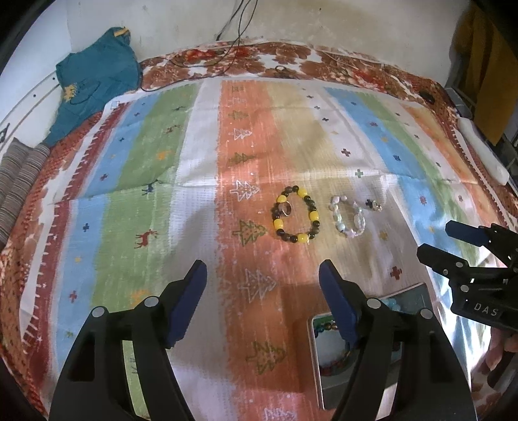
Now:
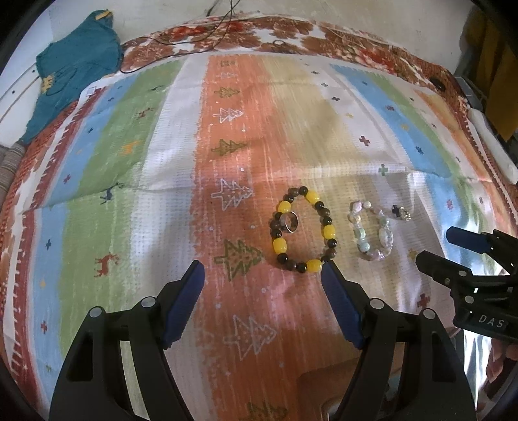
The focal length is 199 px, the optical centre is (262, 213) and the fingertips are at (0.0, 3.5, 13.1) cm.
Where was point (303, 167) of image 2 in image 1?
[296, 172]
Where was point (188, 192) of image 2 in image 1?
[213, 188]
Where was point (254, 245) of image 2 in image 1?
[260, 224]
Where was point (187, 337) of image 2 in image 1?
[211, 285]
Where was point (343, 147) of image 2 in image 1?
[327, 157]
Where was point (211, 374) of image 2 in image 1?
[227, 314]
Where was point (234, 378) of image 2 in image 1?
[244, 317]
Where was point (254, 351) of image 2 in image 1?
[260, 295]
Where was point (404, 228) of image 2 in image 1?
[377, 216]
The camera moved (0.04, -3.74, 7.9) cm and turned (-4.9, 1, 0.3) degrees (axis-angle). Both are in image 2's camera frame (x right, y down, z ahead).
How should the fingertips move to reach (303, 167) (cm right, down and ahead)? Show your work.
Match in image 1: (296, 172)
Lens distortion: too large to triangulate
Depth by eye ≈ 21.7 cm
Right of the camera ≈ 4.7 cm
Down from the camera ≈ -5.1 cm
From the fingertips = (right, down, depth) − fingertips = (4.7, -5.1, 21.7) − (0.0, 3.5, 13.1) = (4.7, -8.6, 8.6) cm
If I closed now, would that point be between the fingertips? no
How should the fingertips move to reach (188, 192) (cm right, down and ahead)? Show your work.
Match in image 1: (213, 188)
Lens distortion: small
Without the rotation = (213, 188) rotated by (4.9, -1, -0.3) degrees = (208, 171)
Disparity in y = 171 − 192 = -21 px
Pixels from centre = 171 − 213 = -42 px
Depth = (focal length × move down − pixels from centre × move ahead) / disparity = (199 × (-3.74) − (-42) × 7.9) / (-21) = (-744.26 − (-331.8)) / (-21) = -412.46 / (-21) = 19.6 cm
Right of the camera ≈ -7.6 cm
Down from the camera ≈ -2.2 cm
From the fingertips = (right, down, depth) − fingertips = (-7.6, -2.2, 19.6) − (0.0, 3.5, 13.1) = (-7.6, -5.7, 6.5) cm
If I closed now, would that point be between the fingertips? no
